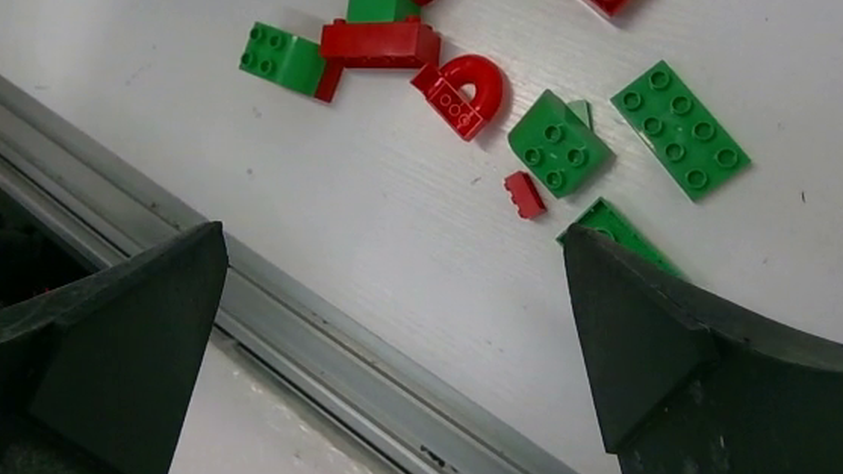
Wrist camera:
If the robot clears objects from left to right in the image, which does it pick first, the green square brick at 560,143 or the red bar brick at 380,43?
The red bar brick.
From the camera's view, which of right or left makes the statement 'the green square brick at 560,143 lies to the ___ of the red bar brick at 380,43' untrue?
Left.
